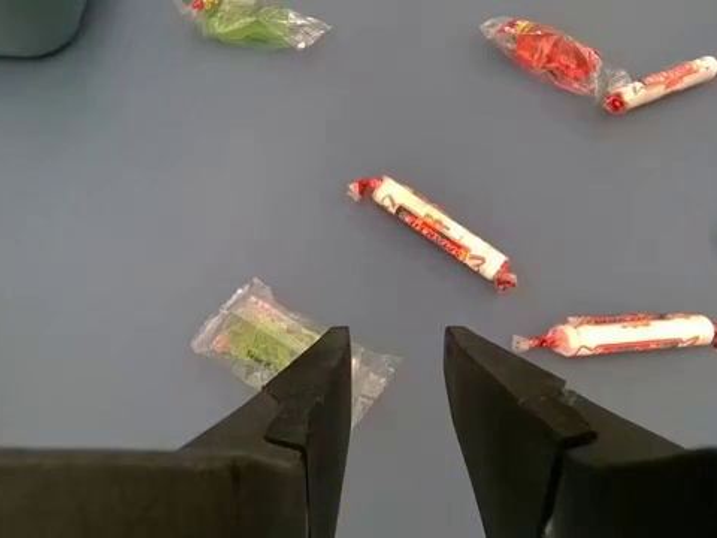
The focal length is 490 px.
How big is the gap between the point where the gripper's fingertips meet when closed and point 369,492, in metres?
0.082

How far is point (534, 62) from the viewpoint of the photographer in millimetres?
254

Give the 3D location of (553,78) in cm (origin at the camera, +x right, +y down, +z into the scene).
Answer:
(10.2, -9.9, 25.3)

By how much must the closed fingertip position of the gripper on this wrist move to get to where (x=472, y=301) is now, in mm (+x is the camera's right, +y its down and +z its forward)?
(38, -7, 90)

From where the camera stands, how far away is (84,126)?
225 mm

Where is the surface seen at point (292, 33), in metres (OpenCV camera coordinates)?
(-0.035, -0.123, 0.253)

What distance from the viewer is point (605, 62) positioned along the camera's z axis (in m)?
0.262

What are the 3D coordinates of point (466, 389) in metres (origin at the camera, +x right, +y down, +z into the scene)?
(0.020, 0.022, 0.090)

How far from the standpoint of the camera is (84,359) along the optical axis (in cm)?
18.0

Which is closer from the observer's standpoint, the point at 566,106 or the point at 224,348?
the point at 224,348

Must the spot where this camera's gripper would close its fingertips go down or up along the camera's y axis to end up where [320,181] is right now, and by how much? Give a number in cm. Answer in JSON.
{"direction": "up", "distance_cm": 6.0}

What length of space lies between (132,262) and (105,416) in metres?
0.062

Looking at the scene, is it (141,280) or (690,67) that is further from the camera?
(690,67)

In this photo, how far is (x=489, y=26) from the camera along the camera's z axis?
0.863 feet

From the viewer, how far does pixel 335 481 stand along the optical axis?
0.272ft

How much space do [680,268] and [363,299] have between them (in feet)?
0.462

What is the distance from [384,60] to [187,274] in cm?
15.0

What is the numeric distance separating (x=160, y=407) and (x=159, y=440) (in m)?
0.012

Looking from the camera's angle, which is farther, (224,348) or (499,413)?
(224,348)

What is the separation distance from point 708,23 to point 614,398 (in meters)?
0.240

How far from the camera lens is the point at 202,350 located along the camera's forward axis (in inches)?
7.20

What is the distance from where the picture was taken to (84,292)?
191mm

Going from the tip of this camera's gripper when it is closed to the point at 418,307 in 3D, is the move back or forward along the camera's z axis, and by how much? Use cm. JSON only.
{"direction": "forward", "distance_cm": 8.8}

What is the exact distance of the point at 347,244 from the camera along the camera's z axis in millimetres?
207

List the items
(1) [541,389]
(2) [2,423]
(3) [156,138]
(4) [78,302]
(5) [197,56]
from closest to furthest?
(1) [541,389] → (2) [2,423] → (4) [78,302] → (3) [156,138] → (5) [197,56]

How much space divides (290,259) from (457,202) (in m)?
0.080

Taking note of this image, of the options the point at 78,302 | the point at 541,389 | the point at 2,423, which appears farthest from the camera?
the point at 78,302
